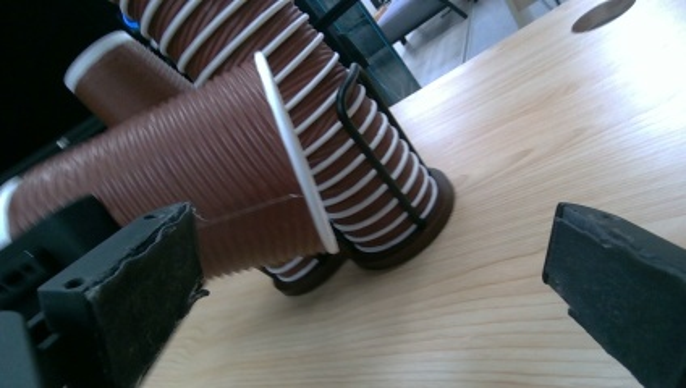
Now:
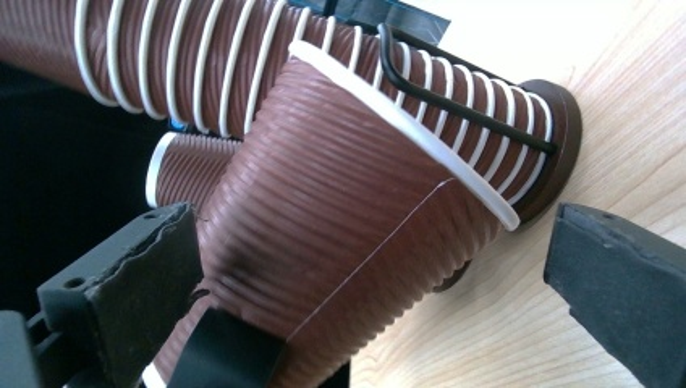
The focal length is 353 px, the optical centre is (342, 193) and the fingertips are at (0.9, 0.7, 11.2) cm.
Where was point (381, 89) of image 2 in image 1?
[324, 113]
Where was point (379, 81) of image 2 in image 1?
[327, 106]
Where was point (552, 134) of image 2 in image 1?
[427, 215]
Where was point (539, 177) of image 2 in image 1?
[404, 240]
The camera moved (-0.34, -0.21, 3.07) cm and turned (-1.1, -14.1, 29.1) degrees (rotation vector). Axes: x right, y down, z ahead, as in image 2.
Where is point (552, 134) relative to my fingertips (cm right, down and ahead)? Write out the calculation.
Same point in image 1: (427, 215)
Lens distortion: small
Corrected for the turn = (427, 215) rotated by (1.1, 14.1, -29.1) degrees = (521, 139)
Parallax in x = 521 - 552 = -31 px
Pixels from centre = 521 - 342 = 179 px
Depth = (focal length * move right - pixels from centre * move ahead) / parallax = (353 * (-0.34) - 179 * 3.07) / (-31) = (-120.02 - 549.53) / (-31) = -669.55 / (-31) = 21.6 cm
Right of the camera ~ 13.0 cm
Down from the camera ~ -3.6 cm
From the fingertips = (right, down, depth) - fingertips = (13.0, -3.6, 21.6) - (0.9, 0.7, 11.2) = (12.1, -4.3, 10.4) cm
Between the fingers? no
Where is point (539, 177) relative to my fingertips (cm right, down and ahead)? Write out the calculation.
Same point in image 1: (404, 240)
Lens distortion: small, but there's too little parallax to triangulate reliably
Depth ~ 21.1 cm
Right of the camera = (x - centre x) * depth / focal length = (539 - 342) * 21.1 / 353 = 11.8 cm
Down from the camera = (y - centre y) * depth / focal length = (177 - 193) * 21.1 / 353 = -1.0 cm
From the fingertips = (right, down, depth) - fingertips = (11.8, -1.0, 21.1) - (0.9, 0.7, 11.2) = (10.9, -1.7, 9.9) cm
Between the fingers? no
